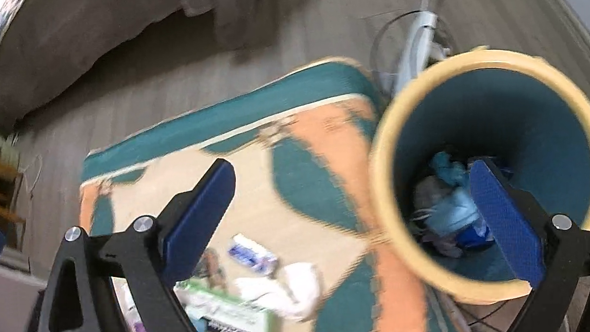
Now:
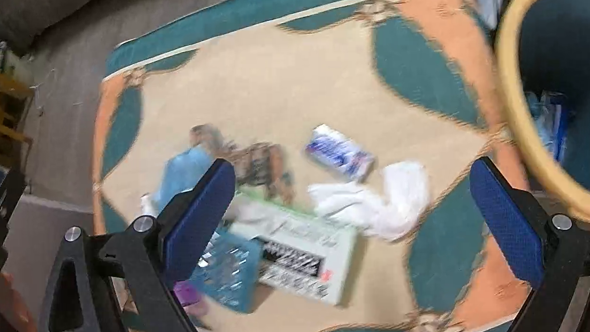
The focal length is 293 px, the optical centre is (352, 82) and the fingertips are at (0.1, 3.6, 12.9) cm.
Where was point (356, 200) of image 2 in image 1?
[268, 291]
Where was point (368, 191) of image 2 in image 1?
[276, 284]
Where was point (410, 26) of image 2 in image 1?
[300, 145]
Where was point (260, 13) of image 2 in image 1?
[188, 137]
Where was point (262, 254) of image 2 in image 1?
[207, 329]
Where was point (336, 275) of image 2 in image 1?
out of view
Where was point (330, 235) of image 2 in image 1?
[251, 316]
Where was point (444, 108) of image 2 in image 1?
[328, 218]
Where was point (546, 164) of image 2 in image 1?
[417, 261]
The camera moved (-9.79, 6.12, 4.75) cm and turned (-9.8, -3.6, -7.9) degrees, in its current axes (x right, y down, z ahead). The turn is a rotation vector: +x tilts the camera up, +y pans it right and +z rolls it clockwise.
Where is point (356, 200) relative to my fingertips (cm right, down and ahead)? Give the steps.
In image 1: (268, 291)
Lens distortion: too large to triangulate
Estimated depth: about 22.2 cm
Right of the camera: about 0.3 cm
Down from the camera: about 9.5 cm
From the fingertips = (right, down, depth) - fingertips = (0.3, 9.5, 22.2) - (0.1, 3.6, 12.9) = (0.2, 5.9, 9.3) cm
Would the fingertips close on that exact spot? no
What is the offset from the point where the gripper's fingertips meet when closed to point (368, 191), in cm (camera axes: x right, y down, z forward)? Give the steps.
In image 1: (276, 284)
Lens distortion: too large to triangulate
Estimated depth: about 22.2 cm
Right of the camera: about 1.3 cm
Down from the camera: about 8.7 cm
From the fingertips = (right, down, depth) - fingertips = (1.3, 8.7, 22.2) - (0.1, 3.6, 12.9) = (1.2, 5.1, 9.3) cm
Would the fingertips close on that exact spot? no
